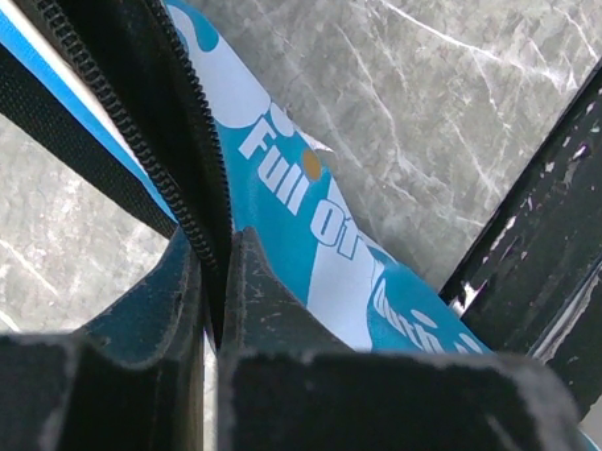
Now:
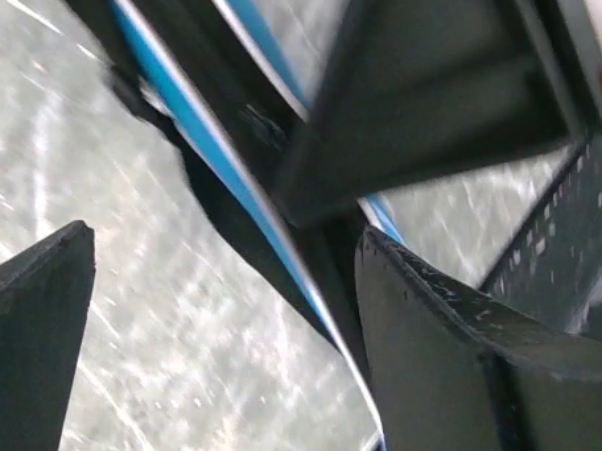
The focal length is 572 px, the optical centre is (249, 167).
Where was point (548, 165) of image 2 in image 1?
[594, 47]
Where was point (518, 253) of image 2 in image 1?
[551, 163]
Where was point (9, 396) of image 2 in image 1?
on the gripper
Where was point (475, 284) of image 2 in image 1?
[497, 203]
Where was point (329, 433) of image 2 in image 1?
hidden
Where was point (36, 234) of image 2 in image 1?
out of view
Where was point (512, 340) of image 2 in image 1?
on the gripper
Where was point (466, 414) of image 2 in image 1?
on the gripper
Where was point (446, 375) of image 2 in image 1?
on the gripper
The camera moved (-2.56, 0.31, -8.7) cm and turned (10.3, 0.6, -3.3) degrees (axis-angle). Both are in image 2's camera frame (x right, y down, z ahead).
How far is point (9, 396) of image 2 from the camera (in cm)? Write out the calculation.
Same point in image 1: it moves with the camera, so can't triangulate
Depth ~ 9.5 cm
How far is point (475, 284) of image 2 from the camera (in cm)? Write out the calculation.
Same point in image 1: (497, 203)
Lens distortion: small
Corrected for the turn = (497, 203) rotated by (-10.3, -0.6, 3.3) degrees = (492, 323)
Parallax in y = 323 - 284 = 39 px
Pixels from centre = 323 - 167 = 156 px
Depth = (focal length * move down - pixels from centre * move ahead) / parallax = (572 * 0.31 - 156 * (-8.7)) / 39 = (177.32 - (-1357.2)) / 39 = 1534.52 / 39 = 39.3 cm
